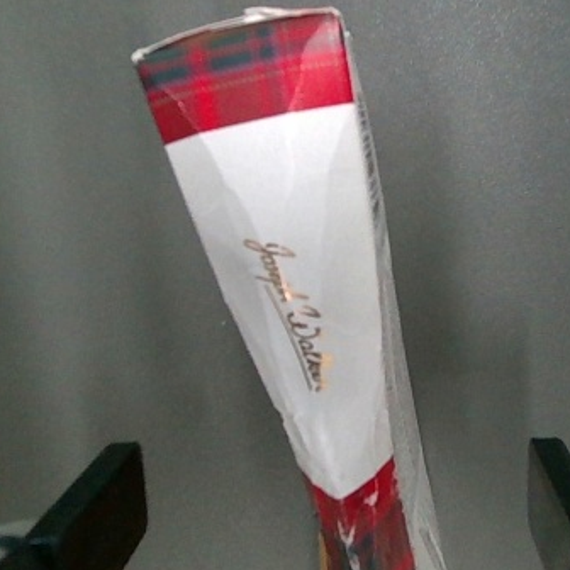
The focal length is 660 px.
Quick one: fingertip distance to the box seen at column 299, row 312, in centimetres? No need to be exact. 5
